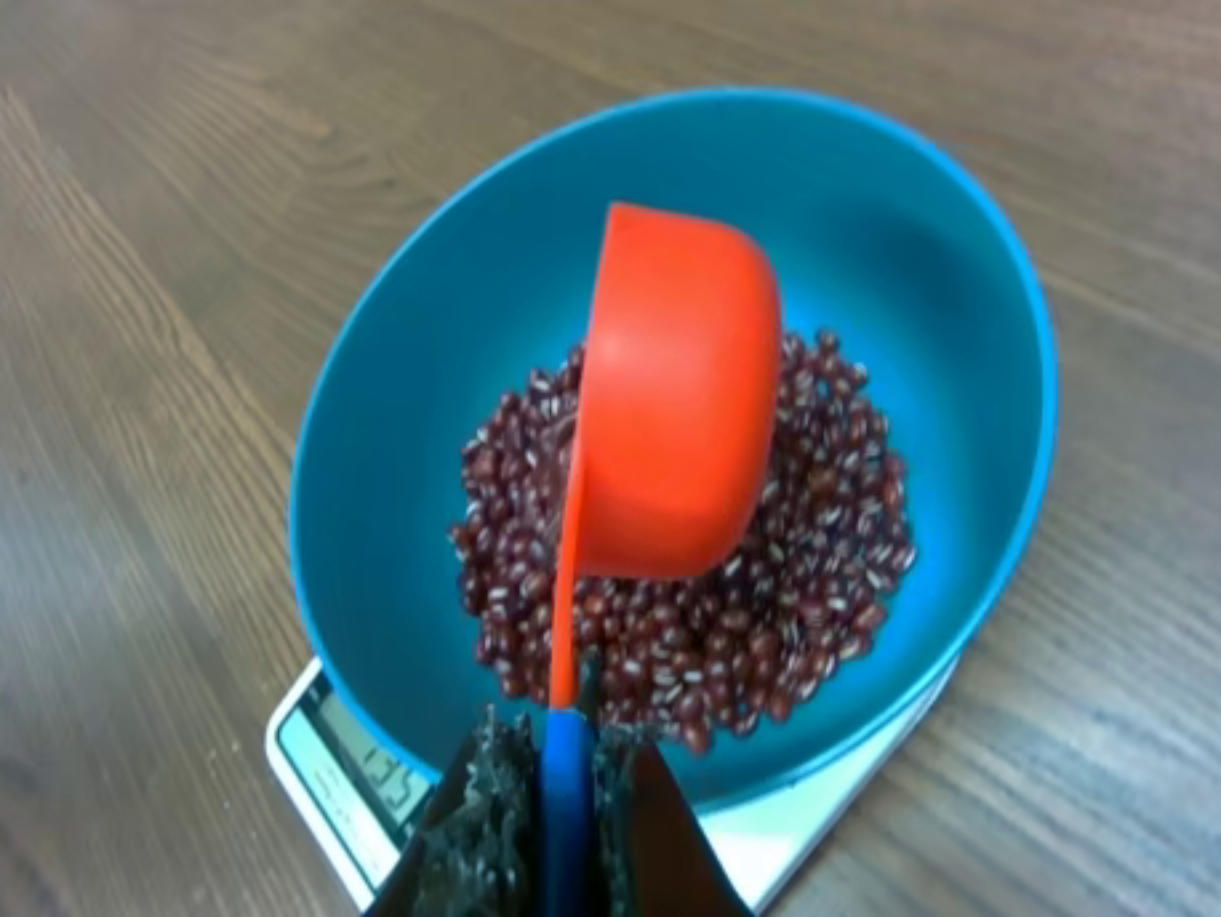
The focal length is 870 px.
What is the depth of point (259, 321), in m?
0.411
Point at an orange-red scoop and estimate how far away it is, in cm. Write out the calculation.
Location: (686, 321)
Edges: (574, 453), (764, 479)
Apparent span = √((764 − 574)² + (479 − 453)²) = 192 px
Real span ≈ 3.3 cm
Depth = focal length × real span ÷ apparent span = 870 × 3.3 ÷ 192 = 15.0 cm
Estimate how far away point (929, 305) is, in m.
0.200
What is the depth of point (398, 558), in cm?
22.9
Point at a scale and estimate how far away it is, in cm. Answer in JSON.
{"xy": [361, 795], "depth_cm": 26.5}
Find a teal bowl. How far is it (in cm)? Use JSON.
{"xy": [889, 241], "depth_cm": 20.3}
